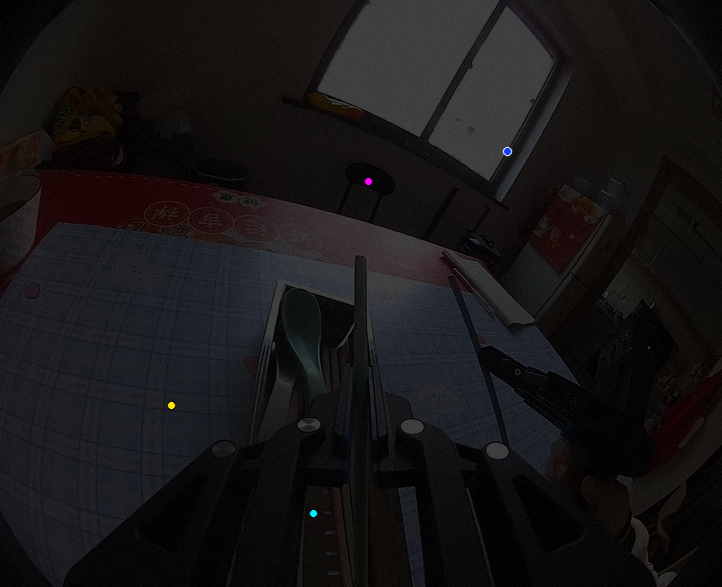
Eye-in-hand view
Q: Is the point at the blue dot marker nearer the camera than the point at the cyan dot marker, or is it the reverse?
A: Out of the point at the blue dot marker and the point at the cyan dot marker, closest to the camera is the point at the cyan dot marker.
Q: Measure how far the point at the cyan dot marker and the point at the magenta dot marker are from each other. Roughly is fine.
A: The actual distance between the point at the cyan dot marker and the point at the magenta dot marker is close to 126 centimetres.
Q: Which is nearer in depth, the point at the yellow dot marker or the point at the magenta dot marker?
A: Between the point at the yellow dot marker and the point at the magenta dot marker, the one closer to the camera is the point at the yellow dot marker.
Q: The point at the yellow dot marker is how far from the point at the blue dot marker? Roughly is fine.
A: The actual distance between the point at the blue dot marker and the point at the yellow dot marker is close to 212 centimetres.
